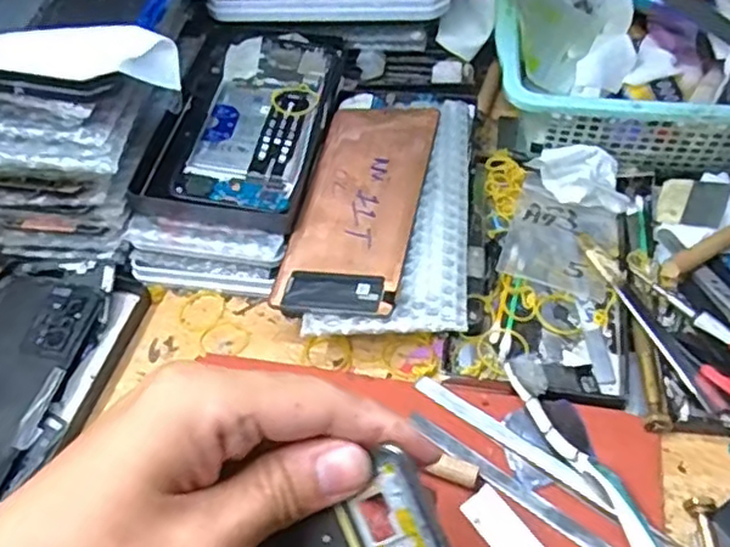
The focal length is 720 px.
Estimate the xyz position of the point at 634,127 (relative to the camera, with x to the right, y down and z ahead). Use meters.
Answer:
(0.163, -0.089, 0.434)

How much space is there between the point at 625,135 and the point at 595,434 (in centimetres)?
18.8

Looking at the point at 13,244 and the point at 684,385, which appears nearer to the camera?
the point at 684,385

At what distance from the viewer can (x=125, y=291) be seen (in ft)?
1.442

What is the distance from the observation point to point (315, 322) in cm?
38.2

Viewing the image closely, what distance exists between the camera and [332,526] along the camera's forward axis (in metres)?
0.233

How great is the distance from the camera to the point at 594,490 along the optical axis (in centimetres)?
32.9

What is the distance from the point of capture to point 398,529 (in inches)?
8.93

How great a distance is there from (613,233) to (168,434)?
0.326 metres

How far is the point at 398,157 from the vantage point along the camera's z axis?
0.435m

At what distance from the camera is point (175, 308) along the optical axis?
43.6cm

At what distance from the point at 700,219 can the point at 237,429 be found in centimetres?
33.3

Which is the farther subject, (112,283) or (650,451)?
(112,283)

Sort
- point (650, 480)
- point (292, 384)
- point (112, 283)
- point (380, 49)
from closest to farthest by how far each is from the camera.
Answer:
point (292, 384)
point (650, 480)
point (112, 283)
point (380, 49)

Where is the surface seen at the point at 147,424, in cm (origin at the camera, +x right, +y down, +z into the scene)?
(-6.0, 4.2, 19.9)

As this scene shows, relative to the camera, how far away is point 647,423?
355 millimetres

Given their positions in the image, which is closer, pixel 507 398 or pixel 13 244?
pixel 507 398

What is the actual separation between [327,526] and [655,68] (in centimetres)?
37.2

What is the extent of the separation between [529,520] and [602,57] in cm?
29.2

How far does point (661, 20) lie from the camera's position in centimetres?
47.1

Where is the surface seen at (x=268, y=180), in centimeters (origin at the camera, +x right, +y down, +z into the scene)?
(-5.8, -5.6, 43.2)

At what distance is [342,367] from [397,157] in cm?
13.2

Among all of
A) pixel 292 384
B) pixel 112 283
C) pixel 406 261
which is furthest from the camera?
pixel 112 283
